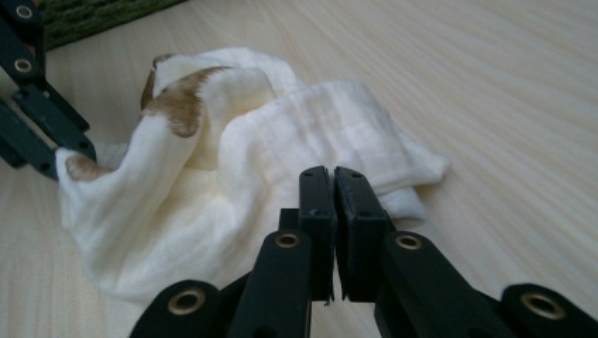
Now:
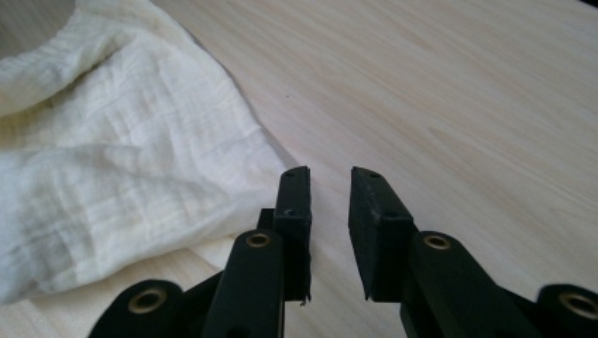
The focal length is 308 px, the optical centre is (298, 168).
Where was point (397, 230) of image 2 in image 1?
on the gripper
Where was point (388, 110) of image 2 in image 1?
out of view
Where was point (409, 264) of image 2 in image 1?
on the gripper
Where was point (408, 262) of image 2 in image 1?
on the gripper
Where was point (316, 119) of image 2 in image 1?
out of view
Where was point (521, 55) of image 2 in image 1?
out of view
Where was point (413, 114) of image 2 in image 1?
out of view
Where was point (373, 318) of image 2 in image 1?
out of view
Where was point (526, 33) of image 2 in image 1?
out of view
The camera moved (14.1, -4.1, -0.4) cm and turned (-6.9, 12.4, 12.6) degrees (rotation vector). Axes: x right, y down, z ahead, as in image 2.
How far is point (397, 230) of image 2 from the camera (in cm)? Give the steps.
In image 1: it moves with the camera, so can't triangulate
Depth by eye ≈ 7.1 cm
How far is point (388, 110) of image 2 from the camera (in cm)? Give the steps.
In image 1: out of view, so can't triangulate
Depth by eye ≈ 18.7 cm
